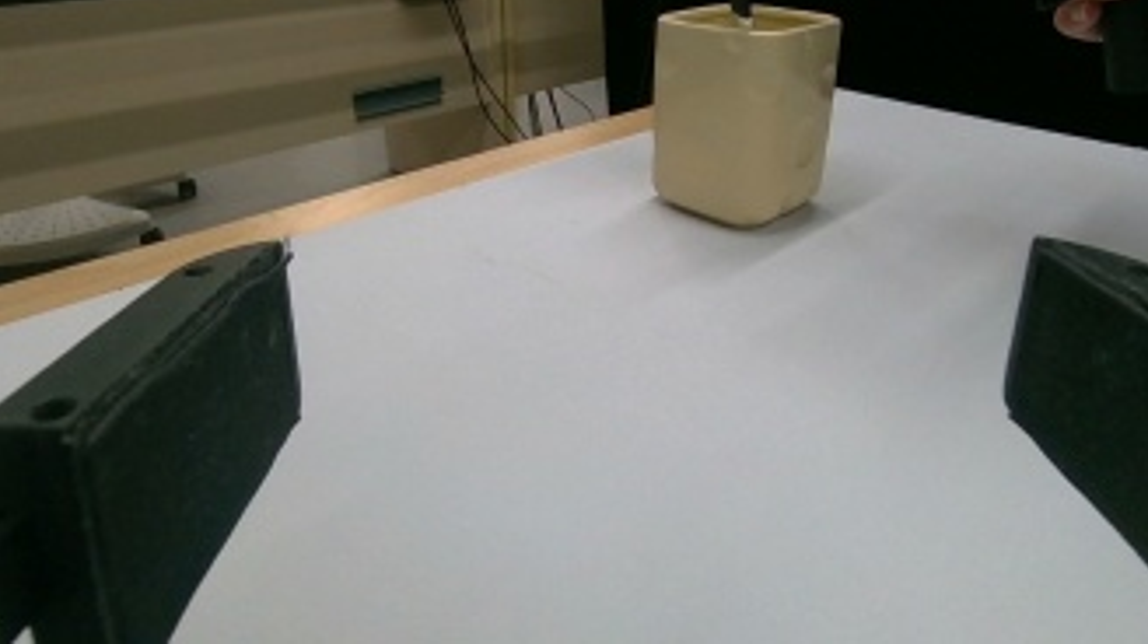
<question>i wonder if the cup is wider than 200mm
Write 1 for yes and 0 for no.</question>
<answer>0</answer>
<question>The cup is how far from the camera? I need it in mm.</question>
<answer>383</answer>
